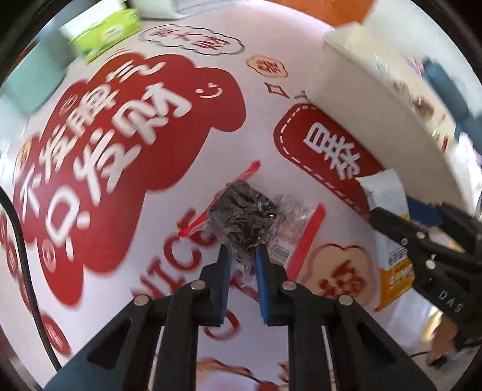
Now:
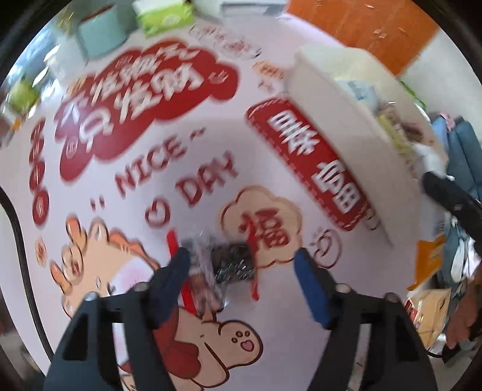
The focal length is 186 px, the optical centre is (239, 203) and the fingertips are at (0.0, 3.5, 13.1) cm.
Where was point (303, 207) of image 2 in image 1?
[369, 245]
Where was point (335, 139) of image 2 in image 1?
[376, 145]
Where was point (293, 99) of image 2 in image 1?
[314, 103]
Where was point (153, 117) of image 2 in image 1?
[143, 186]
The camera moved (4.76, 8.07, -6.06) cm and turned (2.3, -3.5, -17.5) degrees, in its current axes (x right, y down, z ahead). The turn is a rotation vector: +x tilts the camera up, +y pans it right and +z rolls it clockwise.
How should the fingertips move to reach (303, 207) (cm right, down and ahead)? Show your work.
In image 1: (369, 245)
Lens distortion: too large to triangulate
Depth by eye ≈ 20.0 cm
Right of the camera ≈ 7.1 cm
Down from the camera ≈ 0.4 cm
From the fingertips = (right, down, depth) - fingertips = (7.1, 0.4, 20.0) - (0.0, 3.5, 13.1) = (7.1, -3.1, 6.9) cm
Would closing now pinch that exact spot? no
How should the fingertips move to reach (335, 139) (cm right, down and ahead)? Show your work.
In image 1: (376, 145)
Lens distortion: too large to triangulate
Depth by eye ≈ 21.0 cm
Right of the camera ≈ 12.5 cm
Down from the camera ≈ -8.4 cm
From the fingertips = (right, down, depth) - fingertips = (12.5, -8.4, 21.0) - (0.0, 3.5, 13.1) = (12.5, -11.9, 7.9) cm
Would closing now pinch that exact spot? no
